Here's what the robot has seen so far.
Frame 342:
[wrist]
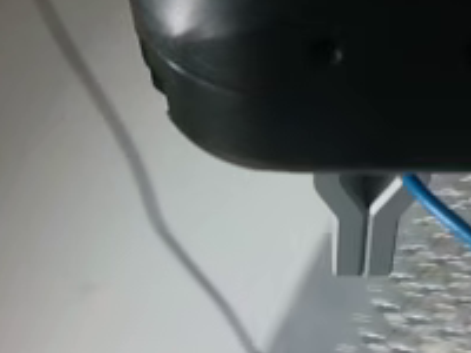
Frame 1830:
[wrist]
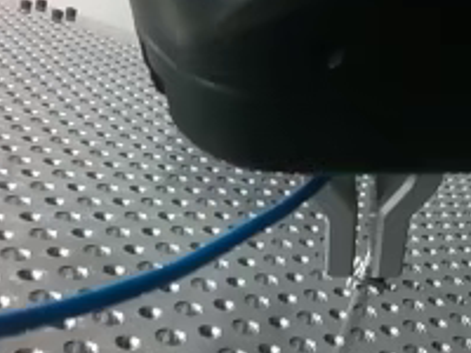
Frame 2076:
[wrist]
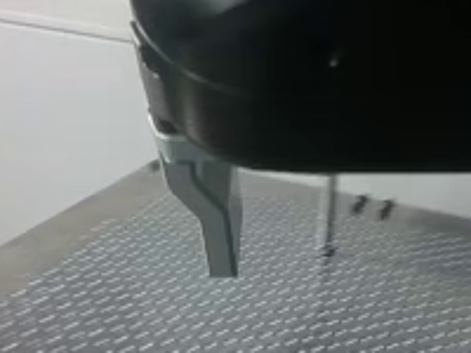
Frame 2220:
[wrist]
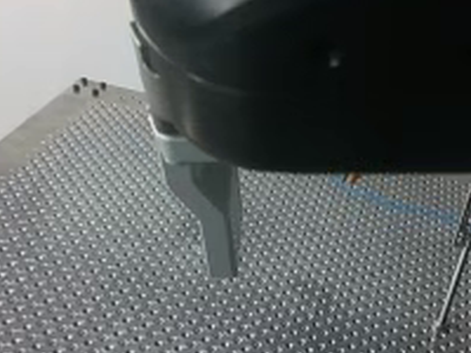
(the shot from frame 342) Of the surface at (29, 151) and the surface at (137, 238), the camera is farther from the surface at (29, 151).
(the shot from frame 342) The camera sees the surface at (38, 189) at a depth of 6 ft.
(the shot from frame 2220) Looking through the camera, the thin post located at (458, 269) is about 2 ft away.
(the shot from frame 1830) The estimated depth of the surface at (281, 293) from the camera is 1 ft.
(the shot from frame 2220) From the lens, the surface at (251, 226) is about 3 ft away.
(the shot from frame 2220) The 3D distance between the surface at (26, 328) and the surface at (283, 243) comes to 1 ft.
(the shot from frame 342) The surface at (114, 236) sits 5 ft from the camera.
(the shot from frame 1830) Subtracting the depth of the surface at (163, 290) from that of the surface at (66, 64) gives 1 ft.
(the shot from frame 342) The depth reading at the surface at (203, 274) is 4 ft.
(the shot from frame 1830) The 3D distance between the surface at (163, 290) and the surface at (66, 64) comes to 1 ft.
